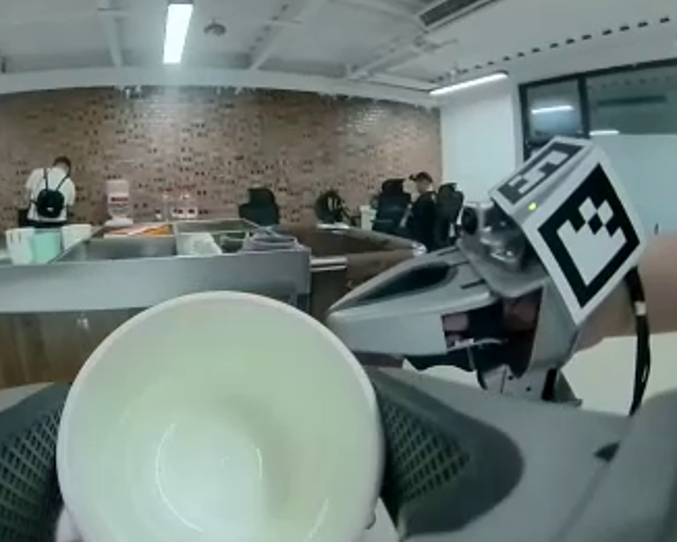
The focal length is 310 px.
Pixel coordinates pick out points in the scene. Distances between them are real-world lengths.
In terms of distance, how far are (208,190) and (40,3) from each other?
2648 millimetres

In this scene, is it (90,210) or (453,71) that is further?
(453,71)

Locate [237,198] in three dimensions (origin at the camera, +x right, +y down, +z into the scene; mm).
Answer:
(-1198, -892, 3660)

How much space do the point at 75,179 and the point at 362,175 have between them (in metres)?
3.86

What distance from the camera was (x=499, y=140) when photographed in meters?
4.55

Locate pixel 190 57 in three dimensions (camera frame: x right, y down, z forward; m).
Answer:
(-1.554, -2.512, 2.855)

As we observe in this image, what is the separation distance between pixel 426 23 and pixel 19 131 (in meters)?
4.28

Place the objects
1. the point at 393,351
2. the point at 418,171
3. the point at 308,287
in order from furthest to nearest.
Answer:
1. the point at 418,171
2. the point at 308,287
3. the point at 393,351

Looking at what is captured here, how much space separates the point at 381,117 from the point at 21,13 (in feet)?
15.49

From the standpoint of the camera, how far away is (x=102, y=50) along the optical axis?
7.379 feet

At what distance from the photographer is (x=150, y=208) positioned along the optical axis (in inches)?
121.23

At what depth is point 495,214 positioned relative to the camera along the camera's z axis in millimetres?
206

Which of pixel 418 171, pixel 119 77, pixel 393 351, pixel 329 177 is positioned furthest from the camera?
pixel 418 171

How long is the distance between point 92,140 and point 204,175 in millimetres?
1400

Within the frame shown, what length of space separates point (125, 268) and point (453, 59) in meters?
5.02

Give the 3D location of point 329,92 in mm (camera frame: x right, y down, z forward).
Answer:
(4, -2400, 3983)

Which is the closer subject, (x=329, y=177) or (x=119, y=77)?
(x=119, y=77)

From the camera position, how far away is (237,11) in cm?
226.2

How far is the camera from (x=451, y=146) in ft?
17.39

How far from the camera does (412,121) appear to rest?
5019 millimetres

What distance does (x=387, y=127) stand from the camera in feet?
15.59

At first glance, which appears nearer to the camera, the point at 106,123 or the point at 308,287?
the point at 308,287

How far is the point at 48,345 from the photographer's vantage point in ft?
1.13
